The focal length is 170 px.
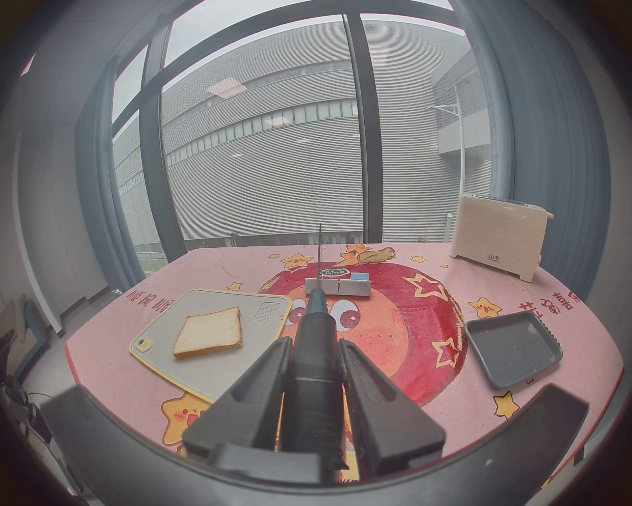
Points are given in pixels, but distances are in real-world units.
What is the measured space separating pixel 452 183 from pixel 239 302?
40.38 inches

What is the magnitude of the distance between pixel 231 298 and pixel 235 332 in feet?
0.363

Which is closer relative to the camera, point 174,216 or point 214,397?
point 214,397

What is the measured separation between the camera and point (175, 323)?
23.8 cm

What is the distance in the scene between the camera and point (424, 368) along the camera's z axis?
0.148 m

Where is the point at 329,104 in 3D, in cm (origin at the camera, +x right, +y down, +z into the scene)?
(7.7, -72.6, 67.8)

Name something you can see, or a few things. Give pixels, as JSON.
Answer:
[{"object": "dark plate", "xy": [513, 348]}]

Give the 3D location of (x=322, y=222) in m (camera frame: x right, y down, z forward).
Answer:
(0.047, -0.164, 0.945)

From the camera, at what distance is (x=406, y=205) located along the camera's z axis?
78.4 centimetres

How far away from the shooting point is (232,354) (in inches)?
7.46

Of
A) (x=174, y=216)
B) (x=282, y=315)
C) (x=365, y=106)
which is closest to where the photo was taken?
(x=282, y=315)

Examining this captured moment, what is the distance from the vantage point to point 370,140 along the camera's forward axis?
23.49 inches

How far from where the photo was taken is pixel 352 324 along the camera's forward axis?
0.229 m

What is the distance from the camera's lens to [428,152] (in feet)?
2.154

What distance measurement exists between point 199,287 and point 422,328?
17.68 inches

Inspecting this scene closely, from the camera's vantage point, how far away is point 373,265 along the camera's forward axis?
14.93 inches

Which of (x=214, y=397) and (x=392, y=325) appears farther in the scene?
(x=392, y=325)

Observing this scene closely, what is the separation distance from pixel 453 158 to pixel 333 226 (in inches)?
28.65
